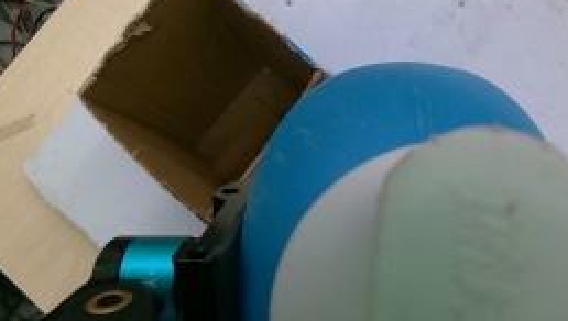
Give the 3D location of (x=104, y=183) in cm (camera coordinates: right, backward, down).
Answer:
(-15.7, -45.2, 2.2)

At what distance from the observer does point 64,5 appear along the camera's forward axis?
50.3 centimetres

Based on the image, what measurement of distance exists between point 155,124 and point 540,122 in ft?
0.983

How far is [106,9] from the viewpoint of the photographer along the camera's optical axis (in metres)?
0.491

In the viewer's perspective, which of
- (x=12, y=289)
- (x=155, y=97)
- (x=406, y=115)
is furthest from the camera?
(x=12, y=289)

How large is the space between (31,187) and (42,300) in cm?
10.5

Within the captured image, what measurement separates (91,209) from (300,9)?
25.6 cm

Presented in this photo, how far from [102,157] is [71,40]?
12.4cm

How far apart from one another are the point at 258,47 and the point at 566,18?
10.07 inches

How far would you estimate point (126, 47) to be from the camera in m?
0.283

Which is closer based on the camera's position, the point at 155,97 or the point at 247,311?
the point at 247,311

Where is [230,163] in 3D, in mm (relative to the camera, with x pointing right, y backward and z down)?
(-44, -424, 4)

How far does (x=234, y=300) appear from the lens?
0.286 ft

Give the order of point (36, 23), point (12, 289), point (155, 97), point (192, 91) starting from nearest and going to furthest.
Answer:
point (155, 97), point (192, 91), point (12, 289), point (36, 23)

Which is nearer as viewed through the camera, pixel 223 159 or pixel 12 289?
pixel 223 159

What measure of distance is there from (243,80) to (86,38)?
0.577 ft

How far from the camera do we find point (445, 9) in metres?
0.401

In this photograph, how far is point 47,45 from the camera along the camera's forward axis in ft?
1.647

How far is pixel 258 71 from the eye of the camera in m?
0.424

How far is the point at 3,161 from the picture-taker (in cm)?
49.4

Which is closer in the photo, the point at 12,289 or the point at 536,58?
the point at 536,58

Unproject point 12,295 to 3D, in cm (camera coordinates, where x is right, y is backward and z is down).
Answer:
(-61.6, -116.6, 31.4)

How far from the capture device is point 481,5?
39.5 centimetres
